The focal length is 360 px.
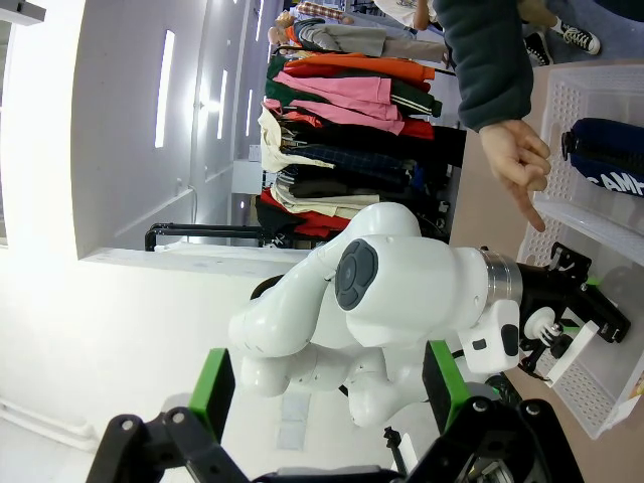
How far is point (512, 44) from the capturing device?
337 millimetres

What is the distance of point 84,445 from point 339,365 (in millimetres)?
2187

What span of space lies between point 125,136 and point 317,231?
1491 mm

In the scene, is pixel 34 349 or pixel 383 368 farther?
pixel 34 349

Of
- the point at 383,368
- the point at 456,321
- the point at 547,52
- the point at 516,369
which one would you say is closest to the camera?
the point at 456,321

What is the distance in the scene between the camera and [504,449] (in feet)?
0.278

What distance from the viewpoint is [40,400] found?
186.6 cm

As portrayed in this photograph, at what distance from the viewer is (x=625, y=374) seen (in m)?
0.336

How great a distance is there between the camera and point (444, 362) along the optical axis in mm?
122

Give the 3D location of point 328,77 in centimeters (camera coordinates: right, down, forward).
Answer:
(2.1, -83.5, 166.5)

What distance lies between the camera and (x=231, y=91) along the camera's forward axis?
4768 mm

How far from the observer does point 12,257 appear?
1.672 m

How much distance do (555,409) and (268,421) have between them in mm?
2126

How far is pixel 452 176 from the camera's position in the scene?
2.969m

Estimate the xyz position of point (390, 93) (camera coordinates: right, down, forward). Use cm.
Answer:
(32.5, -75.5, 165.5)

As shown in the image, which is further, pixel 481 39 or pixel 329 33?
pixel 329 33

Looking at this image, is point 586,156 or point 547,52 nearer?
point 586,156

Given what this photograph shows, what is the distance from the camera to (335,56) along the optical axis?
164.4 cm

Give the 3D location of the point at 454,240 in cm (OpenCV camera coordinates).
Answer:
(34.8, -1.8, 93.8)

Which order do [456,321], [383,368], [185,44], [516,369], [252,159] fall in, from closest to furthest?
[456,321] < [516,369] < [383,368] < [185,44] < [252,159]

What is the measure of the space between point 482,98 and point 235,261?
71.30 inches

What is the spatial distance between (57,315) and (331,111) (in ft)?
6.504

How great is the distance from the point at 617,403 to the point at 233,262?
6.273 feet
